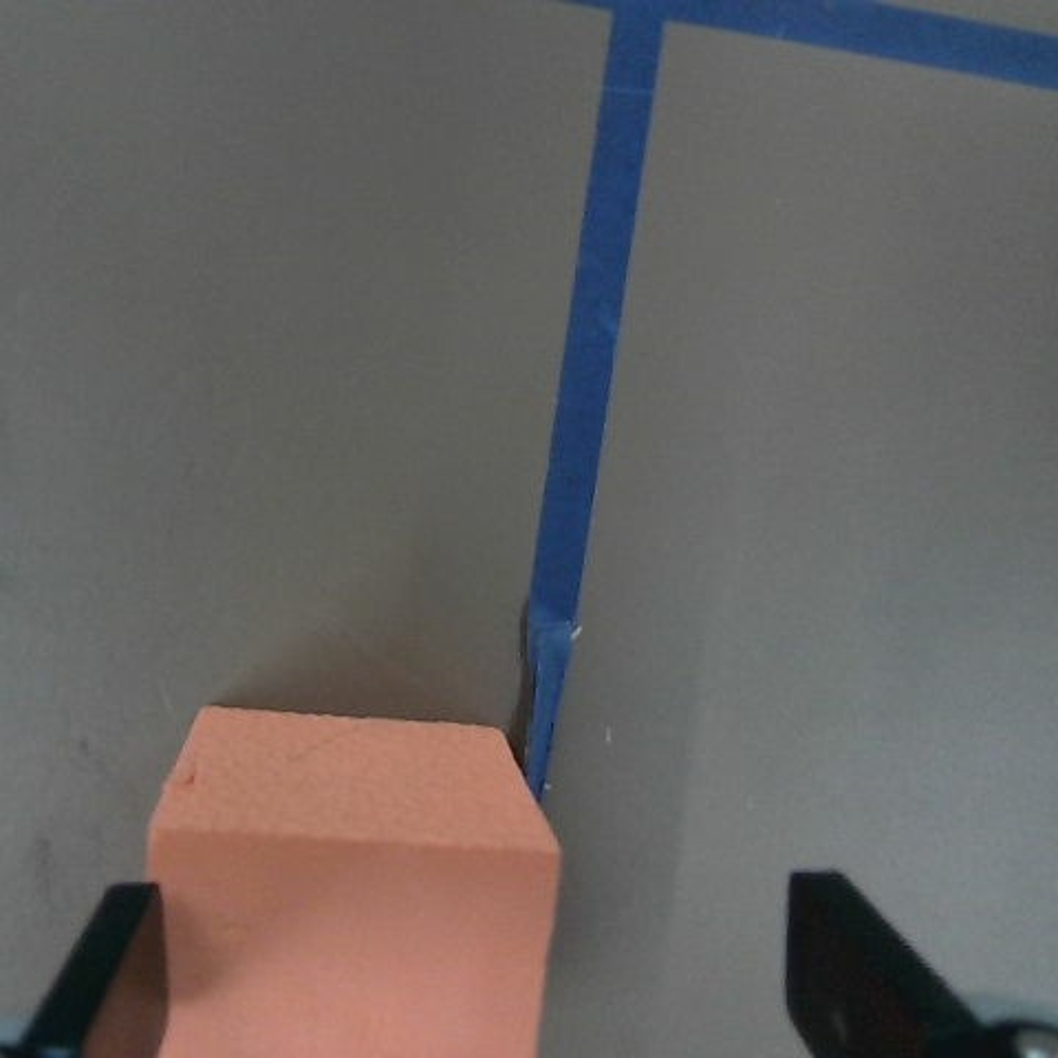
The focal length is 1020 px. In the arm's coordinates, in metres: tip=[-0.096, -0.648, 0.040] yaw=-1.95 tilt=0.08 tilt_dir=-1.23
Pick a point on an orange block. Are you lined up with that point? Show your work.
Orange block: pixel (358, 880)
Going straight down, the gripper lands at: (468, 901)
Gap right in the picture ≈ -0.017 m
Gap up in the picture ≈ 0.011 m
Picture right, in the arm's axes = (cos(yaw), sin(yaw)) = (cos(-1.95), sin(-1.95)) = (-0.370, -0.929)
Picture up, in the arm's axes = (-sin(yaw), cos(yaw)) = (0.929, -0.370)
Move = gap right × picture right + gap up × picture up = -0.017 × (-0.370, -0.929) + 0.011 × (0.929, -0.370) = (0.017, 0.012) m
New position = tip + move = (-0.096, -0.648) + (0.017, 0.012) = (-0.079, -0.636) m
Distance to move = √(0.017² + 0.012²) = 0.021 m
Lined up (within 0.02 m)? 0.021 ≥ 0.02, so no
